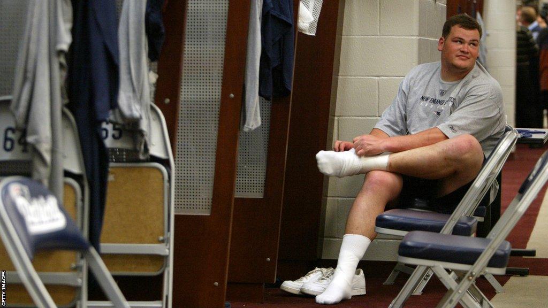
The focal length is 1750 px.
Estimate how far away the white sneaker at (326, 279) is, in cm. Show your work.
Edges: (302, 285), (365, 284)
True span across the line of sight ≈ 27.9 cm
Apparent span = √((365 - 302)² + (285 - 284)²) = 63 px
Distance from the camera = focal length · true span / apparent span = 1750 · 27.9 / 63 = 775.0 cm
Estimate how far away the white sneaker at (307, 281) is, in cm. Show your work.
Edges: (282, 290), (333, 268)
True span across the line of sight ≈ 25.2 cm
Apparent span = √((333 - 282)² + (290 - 268)²) = 56 px
Distance from the camera = focal length · true span / apparent span = 1750 · 25.2 / 56 = 787.5 cm
